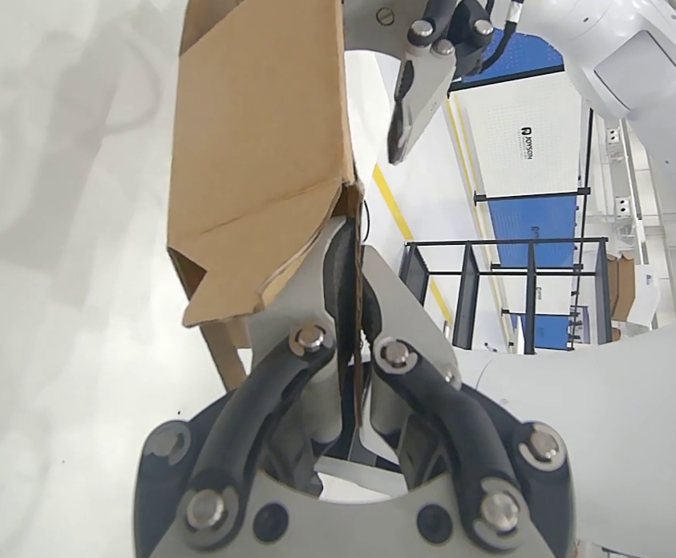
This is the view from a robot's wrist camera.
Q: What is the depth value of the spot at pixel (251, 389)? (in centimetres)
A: 7.9
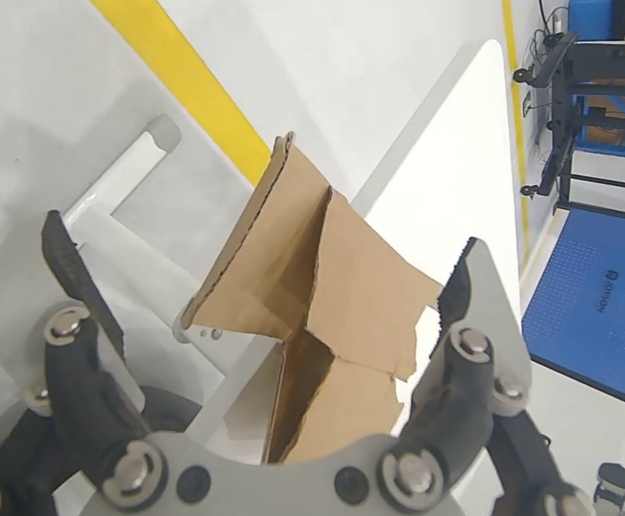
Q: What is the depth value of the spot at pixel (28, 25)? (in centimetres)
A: 49.4
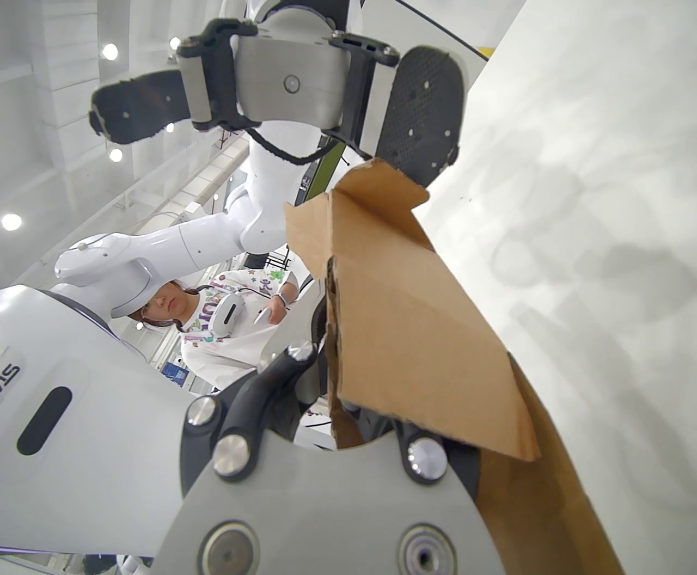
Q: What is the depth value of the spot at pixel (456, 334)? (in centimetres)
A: 9.1
